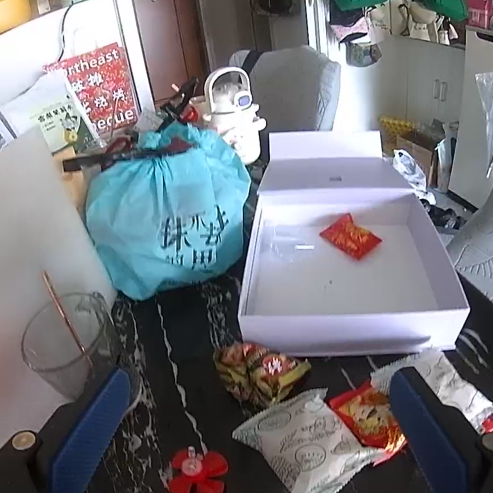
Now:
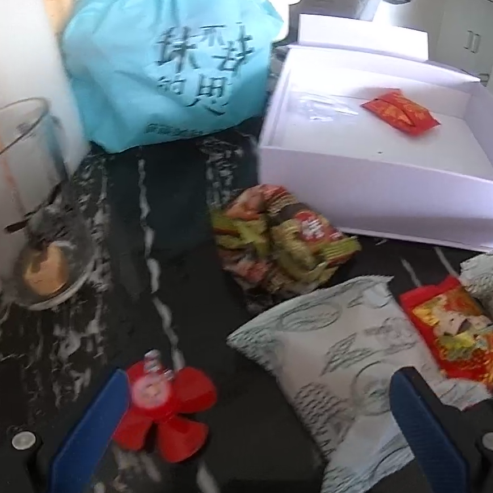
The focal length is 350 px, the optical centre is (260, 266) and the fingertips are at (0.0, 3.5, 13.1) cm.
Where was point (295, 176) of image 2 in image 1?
[264, 331]
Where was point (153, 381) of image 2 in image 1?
[192, 461]
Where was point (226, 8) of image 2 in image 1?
[204, 195]
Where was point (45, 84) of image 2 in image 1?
[80, 256]
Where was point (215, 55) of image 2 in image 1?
[202, 235]
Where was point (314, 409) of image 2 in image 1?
[280, 469]
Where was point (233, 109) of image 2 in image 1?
[220, 264]
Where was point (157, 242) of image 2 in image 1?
[180, 371]
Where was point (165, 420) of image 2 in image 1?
[200, 481]
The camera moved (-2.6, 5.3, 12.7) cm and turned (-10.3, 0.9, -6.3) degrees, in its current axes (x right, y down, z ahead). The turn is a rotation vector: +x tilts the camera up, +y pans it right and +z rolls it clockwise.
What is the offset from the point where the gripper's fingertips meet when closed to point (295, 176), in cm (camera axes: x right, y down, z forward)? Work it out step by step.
In image 1: (264, 331)
Lens distortion: small
With the camera's turn undone = (264, 331) rotated by (10.3, -0.9, 6.3) degrees = (255, 267)
Parallax in y = 267 - 176 = 91 px
Pixels from centre = 267 - 266 = 1 px
Depth = (focal length · move down - pixels from centre · move ahead) / parallax = (350 · 5.3 - 1 · 12.7) / 91 = (1855 - 12.7) / 91 = 1842.3 / 91 = 20.2 cm
Right of the camera ≈ 2.1 cm
Down from the camera ≈ -5.4 cm
Offset = (right, down, depth) - fingertips = (2.1, -5.4, 20.2) - (0.0, 3.5, 13.1) = (2.1, -8.9, 7.1) cm
If I closed now, would that point be between the fingertips? no
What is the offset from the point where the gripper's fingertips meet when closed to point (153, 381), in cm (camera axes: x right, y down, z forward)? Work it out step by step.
In image 1: (192, 461)
Lens distortion: too large to triangulate
Depth ≈ 13.9 cm
Right of the camera ≈ -4.6 cm
Down from the camera ≈ 5.0 cm
Offset = (right, down, depth) - fingertips = (-4.6, 5.0, 13.9) - (0.0, 3.5, 13.1) = (-4.6, 1.5, 0.8) cm
If I closed now, would that point be between the fingertips? maybe
